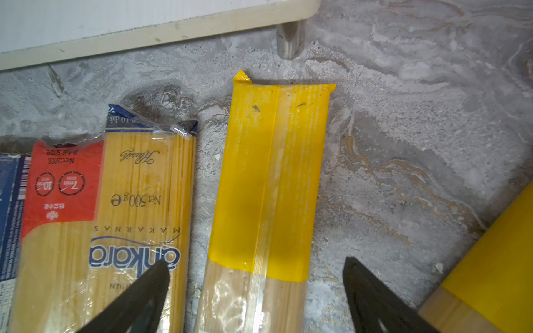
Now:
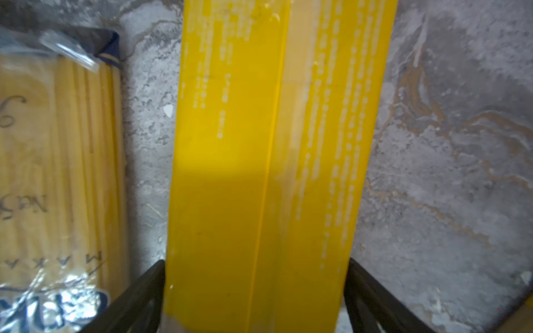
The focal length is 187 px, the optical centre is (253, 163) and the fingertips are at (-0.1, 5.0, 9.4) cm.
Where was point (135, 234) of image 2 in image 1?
[193, 224]
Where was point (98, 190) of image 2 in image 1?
[182, 195]
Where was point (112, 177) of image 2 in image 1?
[188, 189]
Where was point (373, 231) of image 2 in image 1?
[332, 229]
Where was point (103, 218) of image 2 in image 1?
[182, 209]
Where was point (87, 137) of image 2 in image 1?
[180, 169]
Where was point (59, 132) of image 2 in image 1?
[169, 166]
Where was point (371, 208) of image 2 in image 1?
[330, 215]
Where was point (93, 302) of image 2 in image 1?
[173, 255]
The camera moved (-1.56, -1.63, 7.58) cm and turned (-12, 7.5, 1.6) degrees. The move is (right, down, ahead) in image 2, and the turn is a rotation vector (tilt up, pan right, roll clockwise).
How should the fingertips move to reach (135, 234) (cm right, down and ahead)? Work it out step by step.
Match in image 1: (193, 224)
Lens distortion: small
Without the rotation = (193, 224) rotated by (12, -7.5, -1.6) degrees = (169, 187)
Shift in y = 187 - 234 = -47 px
Pixels from centre = 187 - 163 = 24 px
Depth = (focal length · move down - pixels from centre · move ahead) / shift = (187 · (-1.63) - 24 · 7.58) / (-47) = (-304.81 - 181.92) / (-47) = -486.73 / (-47) = 10.4 cm
Right of the camera ≈ -6.6 cm
Down from the camera ≈ 3.7 cm
From the fingertips = (right, down, depth) - fingertips = (-6.6, 3.7, 10.4) - (-0.1, 5.0, 9.4) = (-6.5, -1.3, 1.0) cm
Would closing now pinch that exact spot? no
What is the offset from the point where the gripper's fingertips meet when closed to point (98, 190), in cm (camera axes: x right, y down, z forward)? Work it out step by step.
Match in image 1: (182, 195)
Lens distortion: small
Without the rotation = (182, 195) rotated by (12, -7.5, -1.6) degrees = (154, 159)
Shift in x = 154 - 98 = 56 px
Pixels from centre = 154 - 253 = -99 px
Depth = (focal length · move right - pixels from centre · move ahead) / shift = (187 · (-1.56) - (-99) · 7.58) / 56 = (-291.72 - (-750.42)) / 56 = 458.7 / 56 = 8.2 cm
Right of the camera = (x - centre x) · depth / focal length = (98 - 253) · 8.2 / 187 = -6.8 cm
Down from the camera = (y - centre y) · depth / focal length = (190 - 163) · 8.2 / 187 = 1.2 cm
From the fingertips = (right, down, depth) - fingertips = (-6.8, 1.2, 8.2) - (-0.1, 5.0, 9.4) = (-6.7, -3.8, -1.2) cm
Would closing now pinch that exact spot? no
